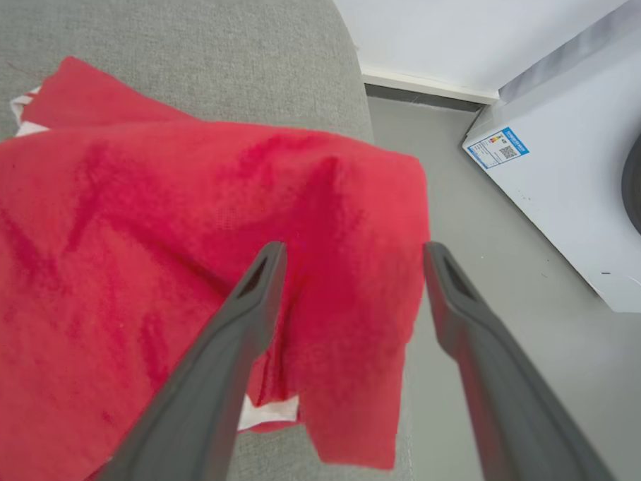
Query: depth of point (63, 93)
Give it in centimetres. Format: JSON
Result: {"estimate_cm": 17.4}
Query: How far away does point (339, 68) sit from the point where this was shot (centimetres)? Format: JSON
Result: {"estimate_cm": 26.2}
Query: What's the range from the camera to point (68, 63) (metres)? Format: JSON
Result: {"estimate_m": 0.178}
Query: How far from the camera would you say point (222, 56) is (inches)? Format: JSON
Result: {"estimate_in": 8.6}
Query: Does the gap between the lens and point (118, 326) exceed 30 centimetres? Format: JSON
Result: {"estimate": false}
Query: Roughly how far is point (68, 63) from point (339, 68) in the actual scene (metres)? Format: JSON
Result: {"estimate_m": 0.171}
